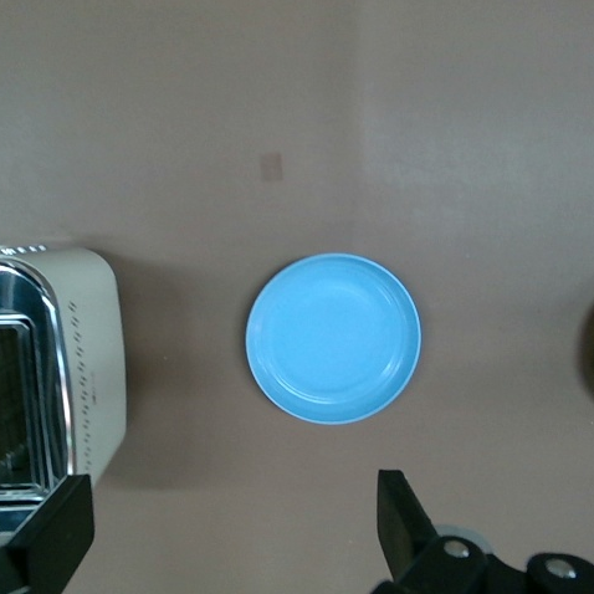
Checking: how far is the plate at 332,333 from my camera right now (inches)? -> 22.0in
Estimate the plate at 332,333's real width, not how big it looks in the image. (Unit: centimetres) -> 20.0cm
